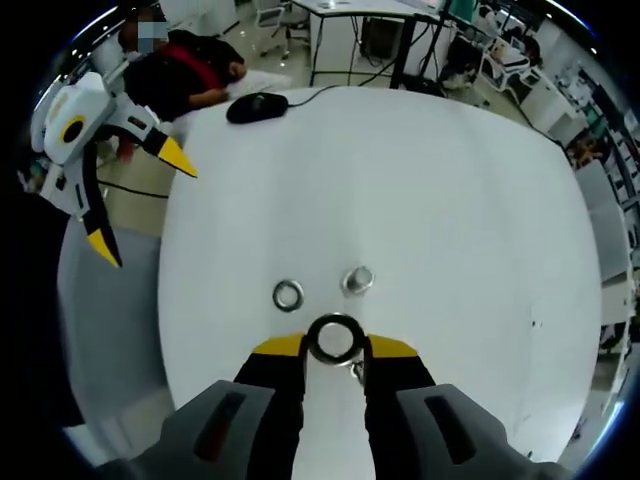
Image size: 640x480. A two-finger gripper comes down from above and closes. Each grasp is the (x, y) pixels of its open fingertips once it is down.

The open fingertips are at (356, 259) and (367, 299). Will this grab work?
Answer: Yes

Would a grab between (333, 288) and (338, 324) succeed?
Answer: No

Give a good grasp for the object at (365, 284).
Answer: [[345, 262], [369, 298]]

